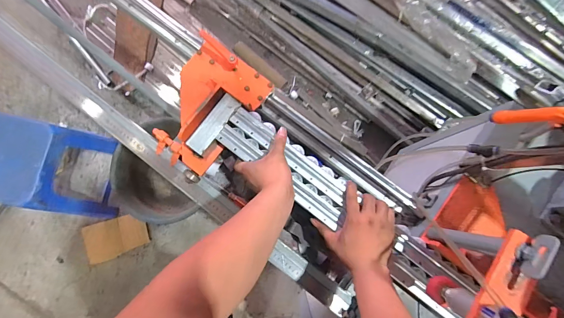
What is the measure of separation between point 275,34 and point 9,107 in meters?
1.243

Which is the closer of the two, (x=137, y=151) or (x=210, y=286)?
(x=210, y=286)

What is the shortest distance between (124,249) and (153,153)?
0.799 m

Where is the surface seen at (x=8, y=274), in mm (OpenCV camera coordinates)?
(-1127, 474, 1276)

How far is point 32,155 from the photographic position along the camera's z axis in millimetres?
895

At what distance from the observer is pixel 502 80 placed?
1257 millimetres

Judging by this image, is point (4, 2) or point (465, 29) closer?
point (465, 29)

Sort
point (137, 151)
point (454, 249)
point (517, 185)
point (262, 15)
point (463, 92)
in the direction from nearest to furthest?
point (454, 249) < point (517, 185) < point (137, 151) < point (463, 92) < point (262, 15)

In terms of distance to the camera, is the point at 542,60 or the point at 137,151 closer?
the point at 137,151

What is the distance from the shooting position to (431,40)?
1245mm

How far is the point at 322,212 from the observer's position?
579mm

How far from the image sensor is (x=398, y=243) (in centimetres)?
57.3

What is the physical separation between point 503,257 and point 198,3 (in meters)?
1.507

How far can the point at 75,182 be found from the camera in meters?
1.338

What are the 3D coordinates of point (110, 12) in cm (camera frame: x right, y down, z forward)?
(-79.5, -68.2, 143.9)

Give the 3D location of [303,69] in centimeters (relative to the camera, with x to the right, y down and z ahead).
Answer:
(9.8, -40.1, 138.3)

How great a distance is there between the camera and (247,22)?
1413 mm

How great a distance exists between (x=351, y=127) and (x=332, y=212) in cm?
84.2

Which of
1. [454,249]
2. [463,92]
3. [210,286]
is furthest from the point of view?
[463,92]

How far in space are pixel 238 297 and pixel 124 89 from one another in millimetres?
1263

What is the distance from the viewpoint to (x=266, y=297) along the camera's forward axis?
1.261 metres

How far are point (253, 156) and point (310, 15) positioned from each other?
100.8 cm

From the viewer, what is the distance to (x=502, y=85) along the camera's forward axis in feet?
4.144
